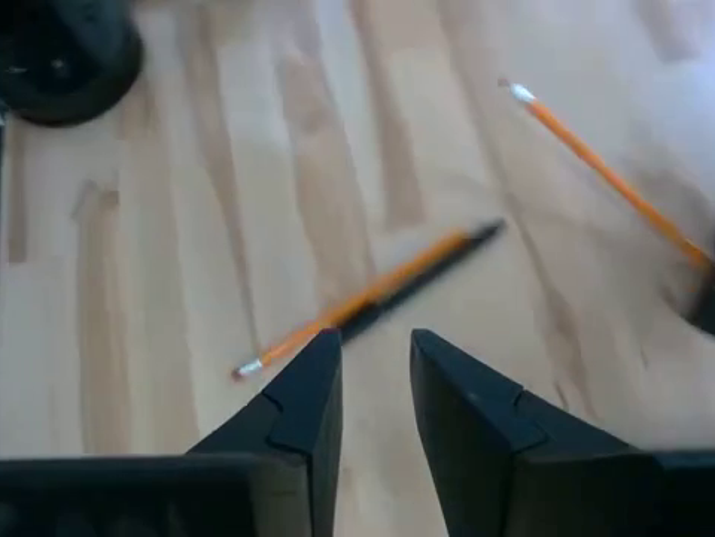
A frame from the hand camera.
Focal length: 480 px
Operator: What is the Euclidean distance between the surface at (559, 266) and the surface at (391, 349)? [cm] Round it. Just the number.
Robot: 13
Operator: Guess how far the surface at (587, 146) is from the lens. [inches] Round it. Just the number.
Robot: 14
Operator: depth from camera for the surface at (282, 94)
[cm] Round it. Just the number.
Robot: 39
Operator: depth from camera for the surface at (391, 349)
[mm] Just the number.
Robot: 316
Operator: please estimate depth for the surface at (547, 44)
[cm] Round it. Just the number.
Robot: 39
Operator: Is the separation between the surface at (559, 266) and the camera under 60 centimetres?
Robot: yes
